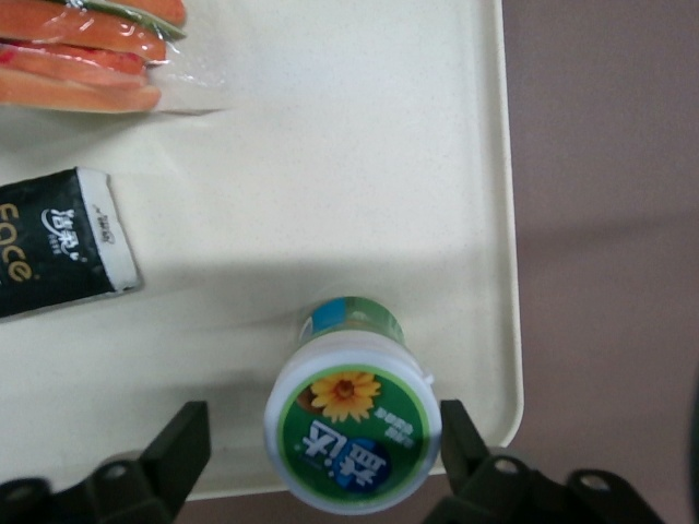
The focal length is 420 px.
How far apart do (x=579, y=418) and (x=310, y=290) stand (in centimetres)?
15.5

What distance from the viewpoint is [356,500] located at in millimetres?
128

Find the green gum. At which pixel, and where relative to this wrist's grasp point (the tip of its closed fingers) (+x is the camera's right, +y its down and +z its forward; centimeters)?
(352, 430), offset (0.9, -0.3, -3.0)

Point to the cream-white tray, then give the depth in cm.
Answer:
(327, 163), 19.8 cm

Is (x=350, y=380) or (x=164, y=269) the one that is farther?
(x=164, y=269)

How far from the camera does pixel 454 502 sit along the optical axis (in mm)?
79

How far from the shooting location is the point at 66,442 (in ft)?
0.701

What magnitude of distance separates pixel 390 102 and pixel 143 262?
141 millimetres

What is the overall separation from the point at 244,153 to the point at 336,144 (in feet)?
0.144

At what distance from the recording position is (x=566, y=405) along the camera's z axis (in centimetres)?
21.8

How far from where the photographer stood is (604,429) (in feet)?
0.720

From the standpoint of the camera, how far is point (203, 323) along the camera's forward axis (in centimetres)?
20.7

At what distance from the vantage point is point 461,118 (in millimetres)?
196

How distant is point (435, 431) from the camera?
0.126 metres

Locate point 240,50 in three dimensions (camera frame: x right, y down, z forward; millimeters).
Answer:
(-52, -97, 191)

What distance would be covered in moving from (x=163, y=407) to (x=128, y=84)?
6.00 inches

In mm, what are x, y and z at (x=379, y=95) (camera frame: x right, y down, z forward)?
(12, -78, 195)

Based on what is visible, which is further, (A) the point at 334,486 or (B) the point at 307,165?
(B) the point at 307,165

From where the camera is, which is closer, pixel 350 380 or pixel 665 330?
pixel 350 380
